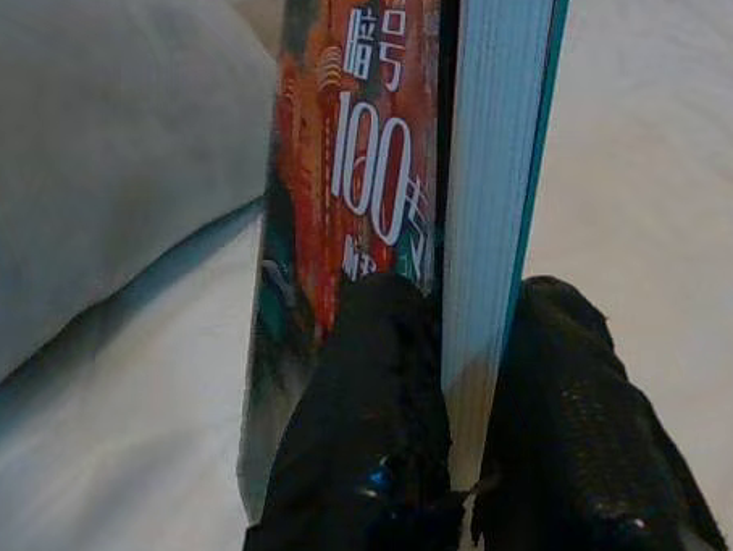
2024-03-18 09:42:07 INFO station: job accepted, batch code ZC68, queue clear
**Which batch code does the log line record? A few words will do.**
Batch code ZC68

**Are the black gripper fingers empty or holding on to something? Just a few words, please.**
Holding a book

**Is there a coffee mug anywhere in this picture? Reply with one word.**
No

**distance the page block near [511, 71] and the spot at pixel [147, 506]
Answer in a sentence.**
The real-world distance between the page block near [511, 71] and the spot at pixel [147, 506] is approximately 28.8 cm.

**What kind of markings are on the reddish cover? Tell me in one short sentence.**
It has white lettering, including a large number 100, over a streaky red design.

